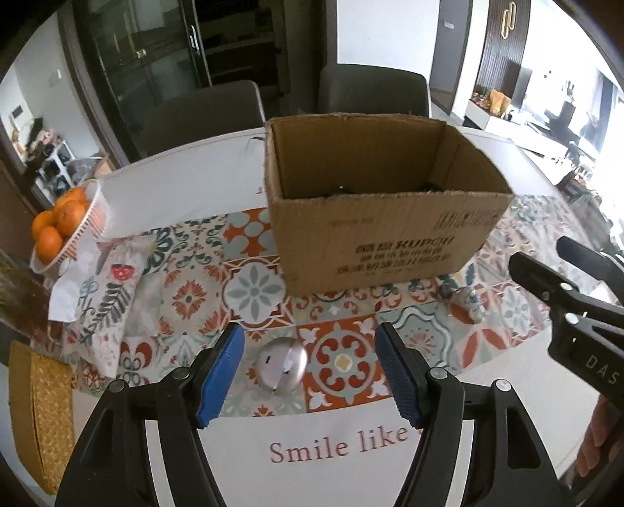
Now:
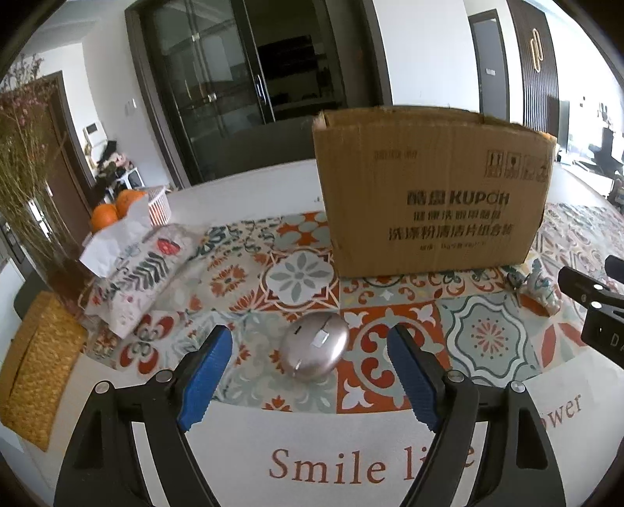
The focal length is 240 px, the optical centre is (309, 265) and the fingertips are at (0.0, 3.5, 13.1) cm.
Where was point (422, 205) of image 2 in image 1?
[370, 251]
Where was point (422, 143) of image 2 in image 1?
[379, 213]
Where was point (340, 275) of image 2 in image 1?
[292, 294]
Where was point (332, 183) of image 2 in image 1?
[286, 242]
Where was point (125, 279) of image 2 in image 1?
[95, 320]
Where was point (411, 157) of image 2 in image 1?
[365, 223]
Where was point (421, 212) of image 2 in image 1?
[368, 256]
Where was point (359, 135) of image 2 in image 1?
[317, 211]
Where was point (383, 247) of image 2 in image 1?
[331, 275]
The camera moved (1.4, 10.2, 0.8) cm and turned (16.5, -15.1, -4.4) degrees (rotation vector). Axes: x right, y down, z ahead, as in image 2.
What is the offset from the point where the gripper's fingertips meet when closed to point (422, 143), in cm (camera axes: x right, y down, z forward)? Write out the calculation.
Same point in image 1: (379, 213)
Lens distortion: too large to triangulate
Depth by eye ≈ 14.4 cm
Right of the camera ≈ 8.2 cm
Down from the camera ≈ -8.8 cm
From the fingertips = (right, down, depth) - fingertips = (8.2, -8.8, 14.4) - (0.0, 3.5, 13.1) = (8.2, -12.3, 1.3) cm
Between the fingers? no
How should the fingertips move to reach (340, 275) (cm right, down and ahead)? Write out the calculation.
Same point in image 1: (292, 294)
Lens distortion: small
Corrected for the turn = (292, 294) rotated by (-16.5, 15.1, 4.4) degrees = (352, 371)
Parallax in y = 371 - 275 = 96 px
Pixels from centre = 371 - 265 = 106 px
Depth = (focal length * move down - pixels from centre * move ahead) / parallax = (240 * 10.2 - 106 * 0.8) / 96 = (2448 - 84.8) / 96 = 2363.2 / 96 = 24.6 cm
Right of the camera = (x - centre x) * depth / focal length = (340 - 309) * 24.6 / 240 = 3.2 cm
Down from the camera = (y - centre y) * depth / focal length = (275 - 265) * 24.6 / 240 = 1.0 cm
From the fingertips = (right, down, depth) - fingertips = (3.2, 1.0, 24.6) - (0.0, 3.5, 13.1) = (3.2, -2.5, 11.5) cm
Between the fingers? no
